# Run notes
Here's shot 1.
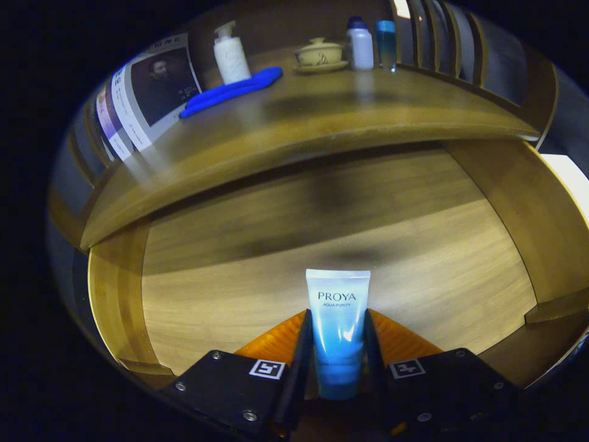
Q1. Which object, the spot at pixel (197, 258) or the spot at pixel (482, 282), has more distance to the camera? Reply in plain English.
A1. Depth comparison of the spot at pixel (197, 258) and the spot at pixel (482, 282): the farther is the spot at pixel (197, 258).

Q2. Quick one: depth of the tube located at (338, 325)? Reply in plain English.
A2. The camera is separated from the tube located at (338, 325) by 11.4 cm.

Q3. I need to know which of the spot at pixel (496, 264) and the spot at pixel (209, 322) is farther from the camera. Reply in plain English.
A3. Comparing the spot at pixel (209, 322) and the spot at pixel (496, 264), the more distant object is the spot at pixel (209, 322).

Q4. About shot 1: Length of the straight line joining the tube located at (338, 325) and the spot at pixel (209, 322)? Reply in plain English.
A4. distance from the tube located at (338, 325) to the spot at pixel (209, 322) is roughly 14.0 cm

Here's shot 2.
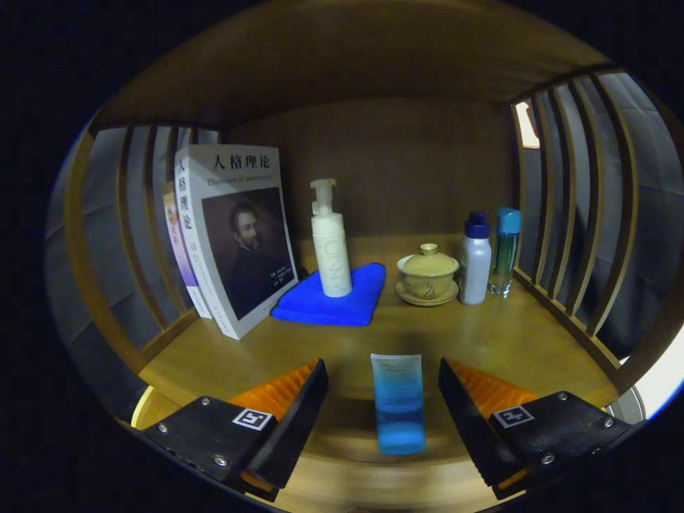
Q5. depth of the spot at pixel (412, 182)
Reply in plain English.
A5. The spot at pixel (412, 182) lies at roughly 35.3 cm from the camera.

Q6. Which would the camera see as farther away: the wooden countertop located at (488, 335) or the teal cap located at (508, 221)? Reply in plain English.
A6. Between the wooden countertop located at (488, 335) and the teal cap located at (508, 221), the more distant from the lens is the teal cap.

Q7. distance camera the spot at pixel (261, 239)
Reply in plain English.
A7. Relative to the camera, the spot at pixel (261, 239) sits at a depth of 31.2 cm.

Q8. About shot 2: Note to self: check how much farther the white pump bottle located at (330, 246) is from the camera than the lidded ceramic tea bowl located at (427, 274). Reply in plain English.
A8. Depth-wise, the white pump bottle located at (330, 246) exceeds the lidded ceramic tea bowl located at (427, 274) by 4.3 cm.

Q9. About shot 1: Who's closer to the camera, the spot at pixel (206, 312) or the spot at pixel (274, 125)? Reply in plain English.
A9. Of the two, the spot at pixel (206, 312) and the spot at pixel (274, 125), the one nearest the camera is the spot at pixel (274, 125).

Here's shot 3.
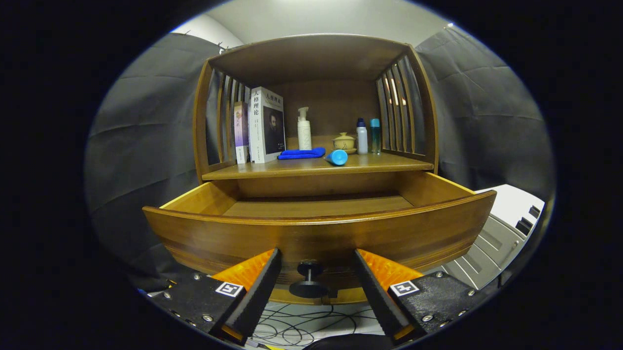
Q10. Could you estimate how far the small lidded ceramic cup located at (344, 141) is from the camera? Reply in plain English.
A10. The small lidded ceramic cup located at (344, 141) sits 50.3 cm from the camera.

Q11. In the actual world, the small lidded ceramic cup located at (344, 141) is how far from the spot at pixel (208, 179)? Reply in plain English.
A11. As the crow flies, the small lidded ceramic cup located at (344, 141) to the spot at pixel (208, 179) is 41.5 cm.

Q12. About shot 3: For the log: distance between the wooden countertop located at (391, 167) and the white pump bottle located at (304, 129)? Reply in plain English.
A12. The actual distance between the wooden countertop located at (391, 167) and the white pump bottle located at (304, 129) is close to 33.6 cm.

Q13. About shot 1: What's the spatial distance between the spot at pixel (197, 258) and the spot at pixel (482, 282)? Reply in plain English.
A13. The segment joining the spot at pixel (197, 258) and the spot at pixel (482, 282) has a length of 30.5 cm.

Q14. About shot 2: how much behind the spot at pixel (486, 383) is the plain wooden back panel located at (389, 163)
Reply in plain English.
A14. The front-to-back separation from the spot at pixel (486, 383) back to the plain wooden back panel located at (389, 163) is 26.2 cm.

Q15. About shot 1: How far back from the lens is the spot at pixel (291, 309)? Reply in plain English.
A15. The spot at pixel (291, 309) sits 16.0 cm from the camera.

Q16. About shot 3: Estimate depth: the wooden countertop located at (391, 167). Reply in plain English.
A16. As far as I can tell, the wooden countertop located at (391, 167) is 29.5 cm from the camera.

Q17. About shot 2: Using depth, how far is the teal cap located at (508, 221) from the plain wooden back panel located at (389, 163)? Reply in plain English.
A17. The teal cap located at (508, 221) and the plain wooden back panel located at (389, 163) are 21.4 cm apart.

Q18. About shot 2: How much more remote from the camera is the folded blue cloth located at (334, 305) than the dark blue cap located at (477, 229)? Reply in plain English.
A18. The folded blue cloth located at (334, 305) is farther from the camera than the dark blue cap located at (477, 229) by 4.8 cm.

